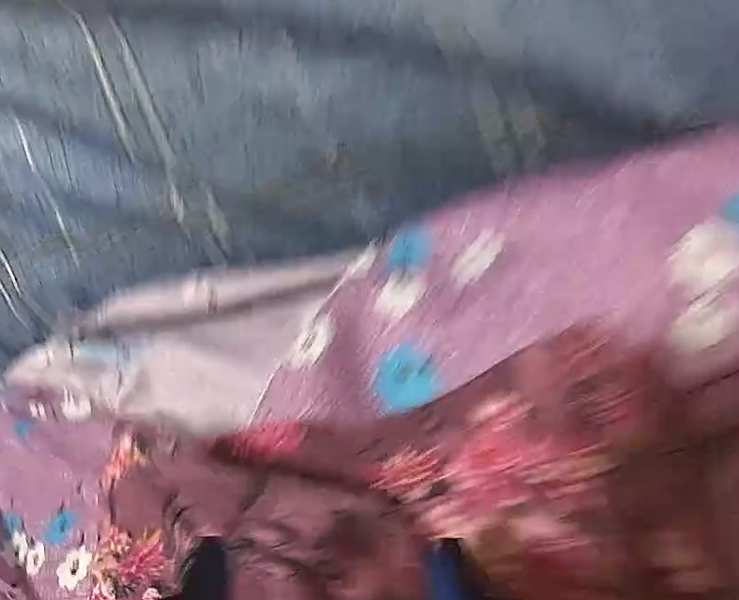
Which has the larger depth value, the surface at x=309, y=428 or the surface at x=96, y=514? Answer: surface at x=96, y=514
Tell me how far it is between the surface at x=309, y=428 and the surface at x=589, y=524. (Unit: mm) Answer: 110
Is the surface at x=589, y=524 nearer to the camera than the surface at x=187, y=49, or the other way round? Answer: surface at x=589, y=524
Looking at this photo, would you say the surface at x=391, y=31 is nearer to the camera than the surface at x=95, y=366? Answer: yes
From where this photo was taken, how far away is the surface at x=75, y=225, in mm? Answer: 280
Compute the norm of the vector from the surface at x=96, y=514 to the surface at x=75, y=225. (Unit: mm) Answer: 151
